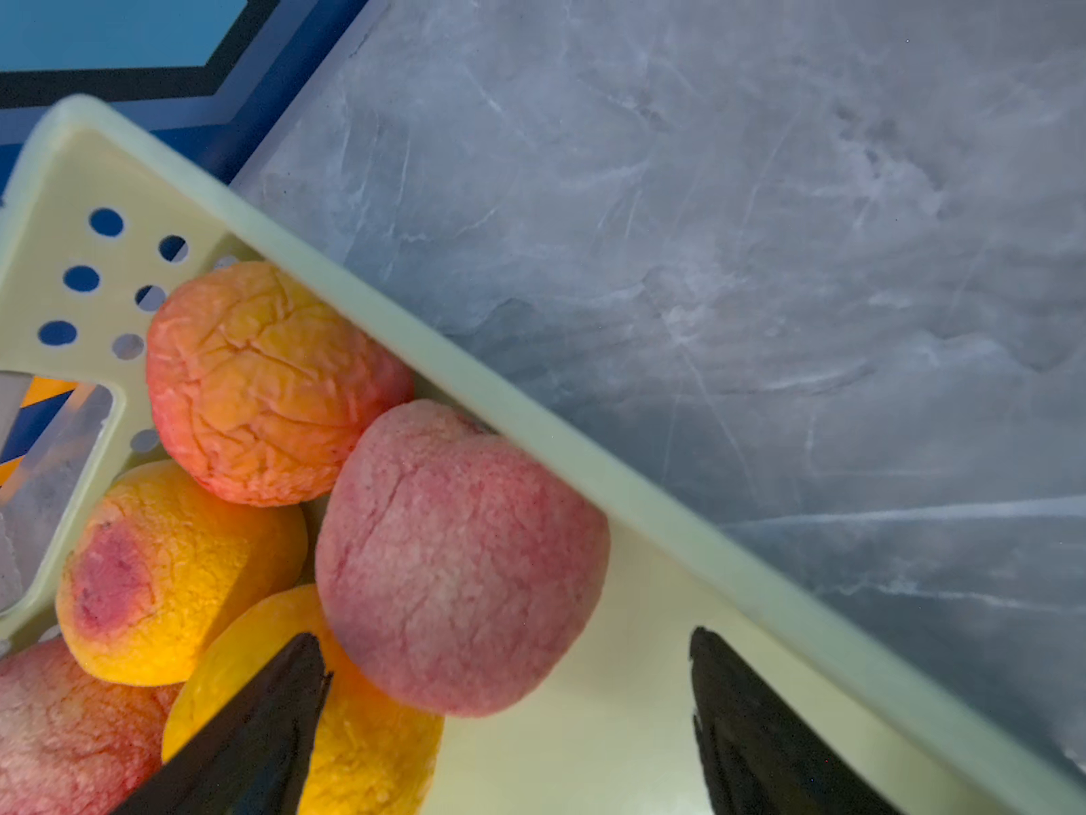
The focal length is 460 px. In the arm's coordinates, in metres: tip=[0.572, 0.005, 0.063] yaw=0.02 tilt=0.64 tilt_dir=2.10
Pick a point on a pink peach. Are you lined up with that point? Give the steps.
Pink peach: pixel (461, 559)
Where the gripper would land if lowered vertically: (507, 658)
Offset right in the picture ≈ -0.005 m
Offset up in the picture ≈ 0.021 m
Picture right, in the arm's axes = (cos(yaw), sin(yaw)) = (cos(0.02), sin(0.02)) = (1.000, 0.020)
Picture up, in the arm's axes = (-sin(yaw), cos(yaw)) = (-0.020, 1.000)
Move = offset right · picture right + offset up · picture up = -0.005 · (1.000, 0.020) + 0.021 · (-0.020, 1.000) = (-0.005, 0.021) m
New position = tip + move = (0.572, 0.005) + (-0.005, 0.021) = (0.567, 0.026) m
Length of the move = √((-0.005)² + 0.021²) = 0.022 m
Lined up (within 0.02 m)? 0.022 ≥ 0.02, so no
